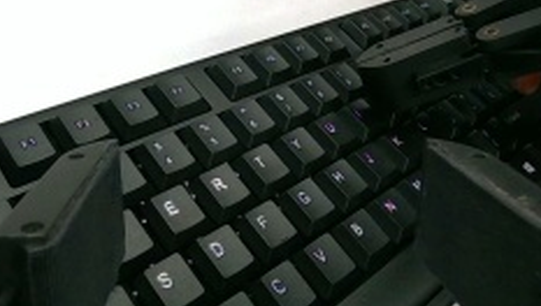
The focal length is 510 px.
The additional distance from the camera to the spot at (400, 86), beyond the spot at (126, 230), is 55mm.
In camera coordinates, the spot at (182, 207) has a depth of 154mm.
The spot at (26, 84) has a depth from the camera of 190mm.
The real-world distance between the spot at (126, 230) and the spot at (22, 302) is approximately 78mm.
Between the spot at (22, 302) and the spot at (286, 267), the more distant from the lens is the spot at (286, 267).
